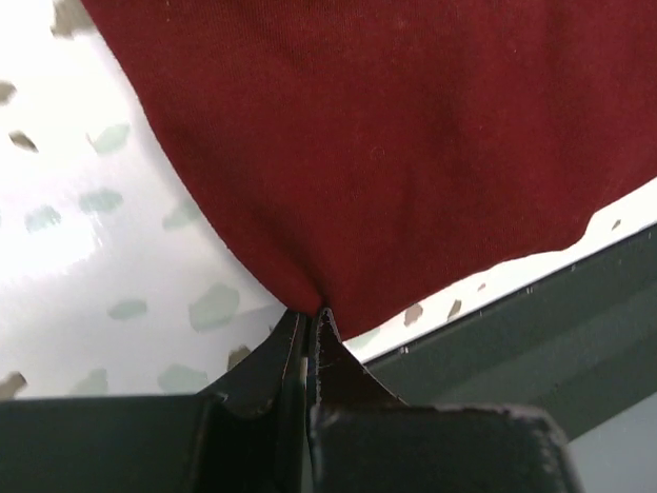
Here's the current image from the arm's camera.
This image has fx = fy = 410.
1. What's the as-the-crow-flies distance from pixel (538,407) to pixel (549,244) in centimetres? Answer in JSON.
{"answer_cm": 9}
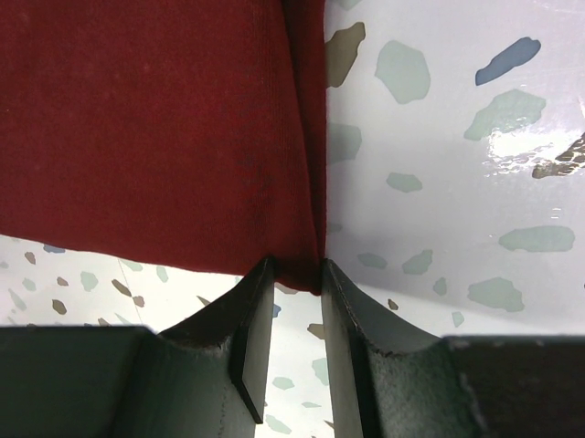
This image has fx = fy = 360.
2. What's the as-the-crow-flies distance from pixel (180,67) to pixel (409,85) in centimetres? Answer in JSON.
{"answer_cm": 7}
